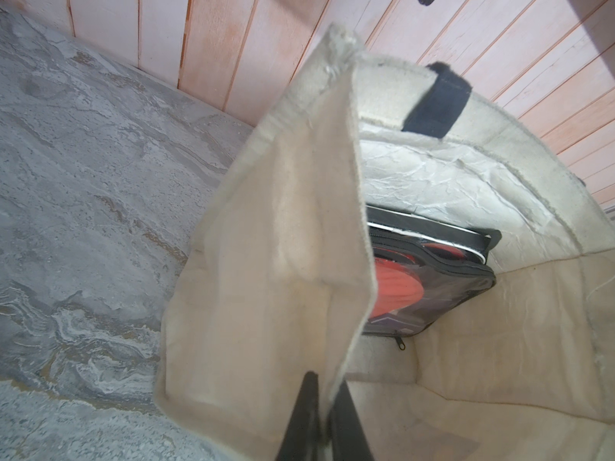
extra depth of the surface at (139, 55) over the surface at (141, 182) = 6.3 centimetres
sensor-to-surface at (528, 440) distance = 19.7 centimetres
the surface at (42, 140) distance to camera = 26.8 centimetres
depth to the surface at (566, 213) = 18.0 centimetres
